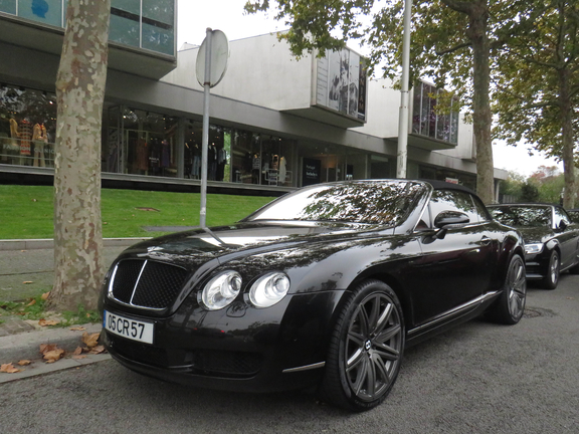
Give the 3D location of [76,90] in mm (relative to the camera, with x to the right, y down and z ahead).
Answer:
(-1966, -1167, 4416)

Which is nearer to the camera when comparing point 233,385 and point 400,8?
point 233,385

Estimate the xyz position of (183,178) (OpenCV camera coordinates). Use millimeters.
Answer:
(-4754, -1734, 21344)

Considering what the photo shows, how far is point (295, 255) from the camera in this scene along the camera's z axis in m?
2.69

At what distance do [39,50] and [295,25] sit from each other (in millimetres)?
8528

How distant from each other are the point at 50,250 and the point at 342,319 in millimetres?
7308

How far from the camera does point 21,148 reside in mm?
16872

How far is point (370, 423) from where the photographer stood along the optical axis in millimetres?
2598

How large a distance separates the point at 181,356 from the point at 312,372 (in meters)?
0.69

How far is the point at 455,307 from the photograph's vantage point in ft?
12.5

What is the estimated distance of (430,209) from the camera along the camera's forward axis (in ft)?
12.8

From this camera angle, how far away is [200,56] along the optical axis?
17.5ft

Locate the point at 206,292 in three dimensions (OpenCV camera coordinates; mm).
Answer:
(-437, 400, 2506)

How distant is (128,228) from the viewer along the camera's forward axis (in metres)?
10.8

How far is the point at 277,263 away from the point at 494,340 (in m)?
2.76

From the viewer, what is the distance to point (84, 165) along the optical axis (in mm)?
4423

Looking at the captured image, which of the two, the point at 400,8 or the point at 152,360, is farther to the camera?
the point at 400,8

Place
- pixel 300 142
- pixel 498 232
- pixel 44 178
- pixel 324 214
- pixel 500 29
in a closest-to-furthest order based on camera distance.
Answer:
pixel 324 214 → pixel 498 232 → pixel 500 29 → pixel 44 178 → pixel 300 142

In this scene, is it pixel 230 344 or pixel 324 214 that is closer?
pixel 230 344

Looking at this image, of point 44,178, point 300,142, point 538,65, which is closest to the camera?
point 44,178

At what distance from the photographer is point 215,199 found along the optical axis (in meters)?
19.5

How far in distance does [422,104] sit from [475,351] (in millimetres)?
27345

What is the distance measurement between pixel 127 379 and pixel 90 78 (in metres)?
2.80
